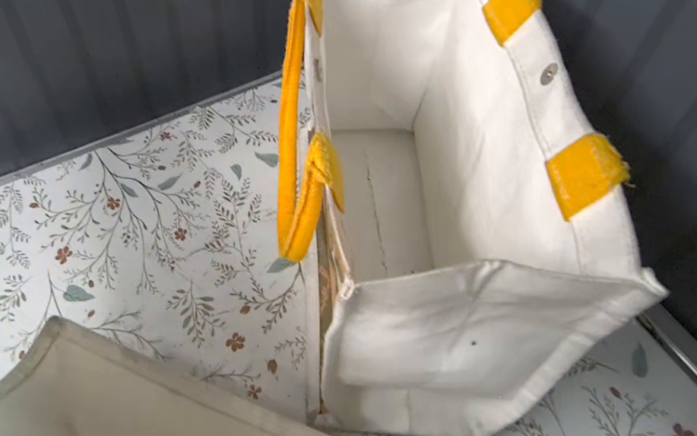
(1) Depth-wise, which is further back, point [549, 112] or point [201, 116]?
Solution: point [201, 116]
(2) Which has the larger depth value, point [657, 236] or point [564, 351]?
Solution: point [657, 236]
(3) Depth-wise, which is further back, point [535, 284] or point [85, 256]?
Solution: point [85, 256]
